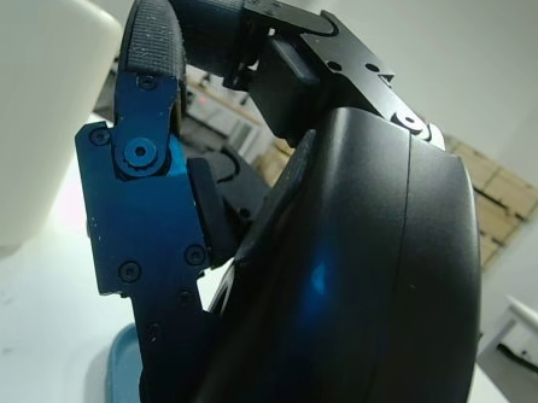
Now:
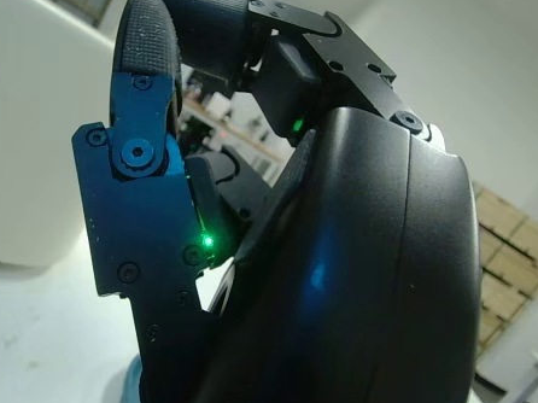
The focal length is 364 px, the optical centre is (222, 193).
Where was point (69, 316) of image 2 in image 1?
[44, 296]
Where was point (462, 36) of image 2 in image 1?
out of view
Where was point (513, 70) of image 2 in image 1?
[489, 21]
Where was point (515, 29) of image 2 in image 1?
out of view
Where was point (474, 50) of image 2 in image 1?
[451, 1]
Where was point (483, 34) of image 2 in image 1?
out of view
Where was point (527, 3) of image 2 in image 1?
out of view
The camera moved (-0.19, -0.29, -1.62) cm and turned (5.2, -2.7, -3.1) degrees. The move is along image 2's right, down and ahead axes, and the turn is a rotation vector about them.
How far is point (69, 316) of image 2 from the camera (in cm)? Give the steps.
Same point in image 1: (44, 296)
Lens distortion: small
Without the rotation = (44, 296) rotated by (-5.2, 2.7, 3.1) degrees = (54, 320)
Parallax in x = 54 - 69 = -15 px
Pixels from centre = 54 - 222 = -168 px
Depth = (focal length * move right - pixels from centre * move ahead) / parallax = (364 * (-0.19) - (-168) * (-1.62)) / (-15) = (-69.16 - 272.16) / (-15) = -341.32 / (-15) = 22.8 cm
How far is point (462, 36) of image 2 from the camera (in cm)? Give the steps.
Same point in image 1: out of view, so can't triangulate
Depth ~ 301.7 cm
